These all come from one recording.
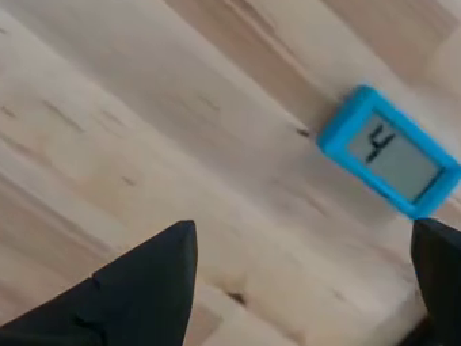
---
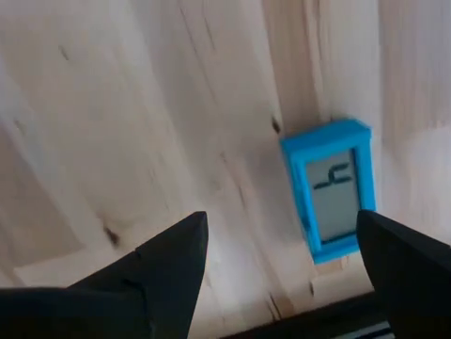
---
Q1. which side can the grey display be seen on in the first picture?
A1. right

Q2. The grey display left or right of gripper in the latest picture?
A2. right

